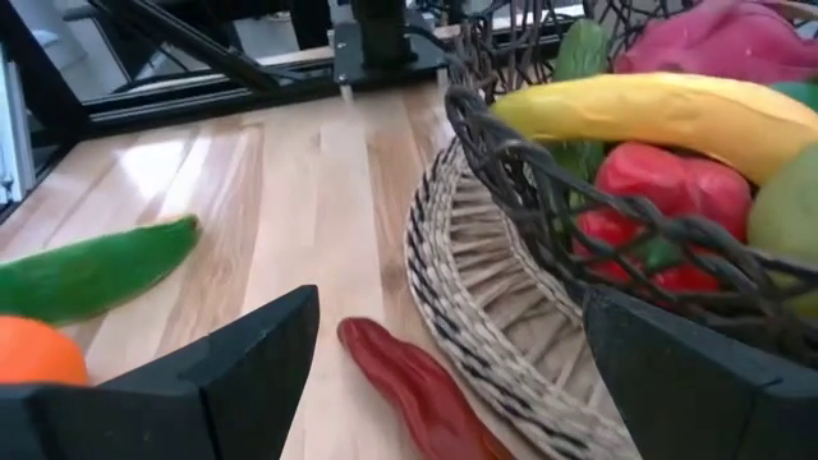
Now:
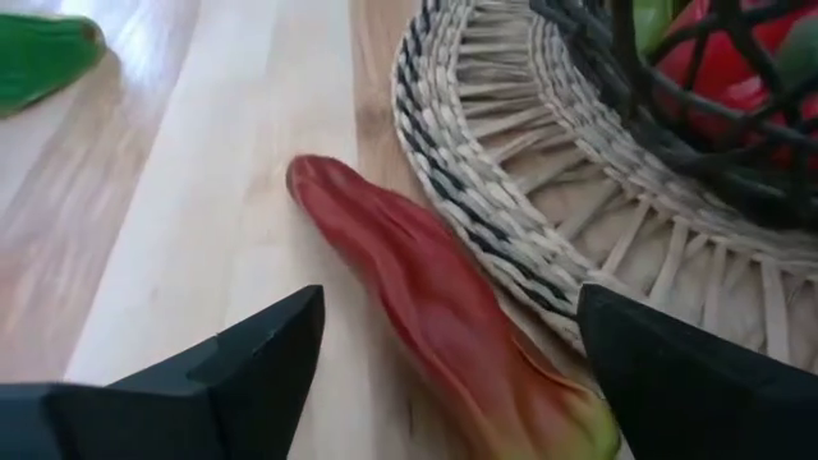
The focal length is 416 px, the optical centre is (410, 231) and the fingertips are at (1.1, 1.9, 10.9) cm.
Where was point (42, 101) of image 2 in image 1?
[165, 278]
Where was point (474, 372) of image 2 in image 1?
out of view
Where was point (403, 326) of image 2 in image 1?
[421, 445]
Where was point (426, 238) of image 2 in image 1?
[432, 378]
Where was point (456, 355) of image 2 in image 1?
[452, 458]
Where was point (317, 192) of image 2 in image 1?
[360, 348]
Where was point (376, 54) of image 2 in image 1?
[391, 219]
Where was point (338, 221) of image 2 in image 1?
[376, 370]
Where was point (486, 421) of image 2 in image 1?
out of view
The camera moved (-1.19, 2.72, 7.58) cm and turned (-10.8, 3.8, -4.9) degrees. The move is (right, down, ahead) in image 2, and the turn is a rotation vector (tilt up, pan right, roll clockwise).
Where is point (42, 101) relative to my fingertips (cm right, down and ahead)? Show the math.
Same point in image 1: (165, 278)
Lens distortion: small
Corrected for the turn = (165, 278) rotated by (10.8, -3.8, 4.9) degrees = (126, 176)
Shift in x = 126 - 42 = 84 px
Pixels from centre = 126 - 410 = -284 px
Depth = (focal length * move right - pixels from centre * move ahead) / shift = (416 * (-1.19) - (-284) * 7.58) / 84 = (-495.04 - (-2152.72)) / 84 = 1657.68 / 84 = 19.7 cm
Right of the camera ≈ -17.7 cm
Down from the camera ≈ -6.3 cm
Offset = (right, down, depth) - fingertips = (-17.7, -6.3, 19.7) - (1.1, 1.9, 10.9) = (-18.8, -8.2, 8.8) cm
Between the fingers? no
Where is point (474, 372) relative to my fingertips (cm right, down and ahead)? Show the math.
Same point in image 1: out of view, so can't triangulate
Depth ≈ 9.4 cm
Right of the camera = (x - centre x) * depth / focal length = (474 - 410) * 9.4 / 416 = 1.4 cm
Down from the camera = (y - centre y) * depth / focal length = (372 - 231) * 9.4 / 416 = 3.2 cm
Offset = (right, down, depth) - fingertips = (1.4, 3.2, 9.4) - (1.1, 1.9, 10.9) = (0.3, 1.3, -1.5) cm
Between the fingers? yes
